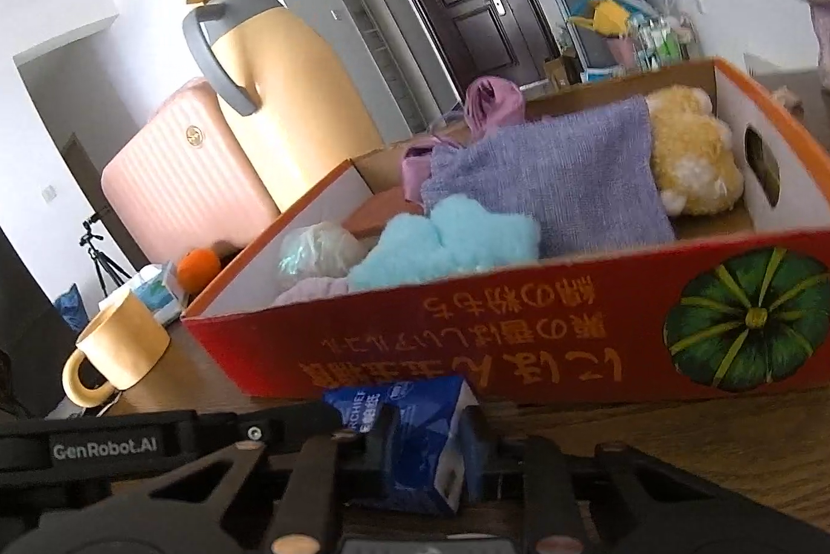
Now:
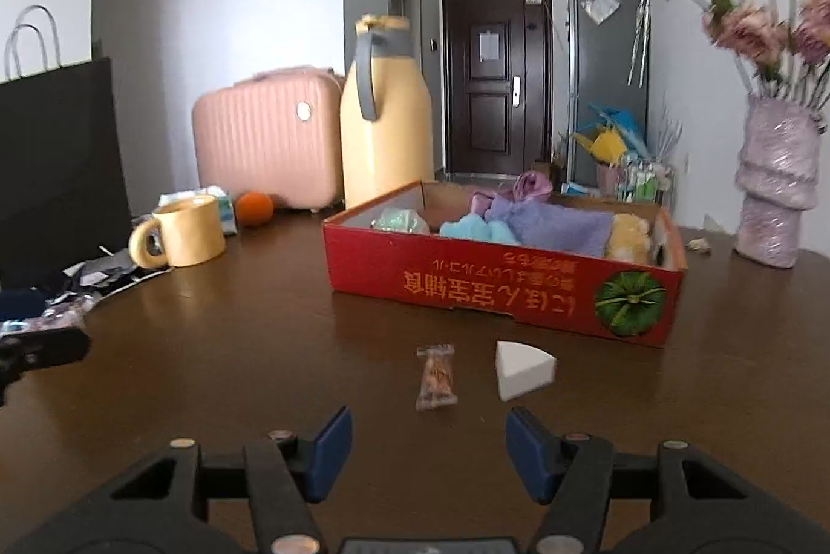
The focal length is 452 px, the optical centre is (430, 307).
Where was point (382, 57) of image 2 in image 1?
[233, 29]
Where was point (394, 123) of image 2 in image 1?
[288, 99]
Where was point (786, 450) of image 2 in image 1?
out of view
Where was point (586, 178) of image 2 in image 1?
[602, 58]
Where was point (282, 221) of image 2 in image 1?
hidden
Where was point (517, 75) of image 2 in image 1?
out of view
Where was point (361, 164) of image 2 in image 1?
[278, 168]
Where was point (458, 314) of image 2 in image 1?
hidden
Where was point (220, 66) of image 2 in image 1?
hidden
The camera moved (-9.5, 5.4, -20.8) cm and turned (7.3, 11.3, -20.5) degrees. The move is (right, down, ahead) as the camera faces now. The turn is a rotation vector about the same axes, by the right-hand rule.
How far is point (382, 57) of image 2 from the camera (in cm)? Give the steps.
Same point in image 1: (233, 29)
Lens distortion: too large to triangulate
Depth by eye ≈ 55.5 cm
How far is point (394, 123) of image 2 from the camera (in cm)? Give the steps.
Same point in image 1: (288, 99)
Lens distortion: too large to triangulate
Depth by eye ≈ 58.8 cm
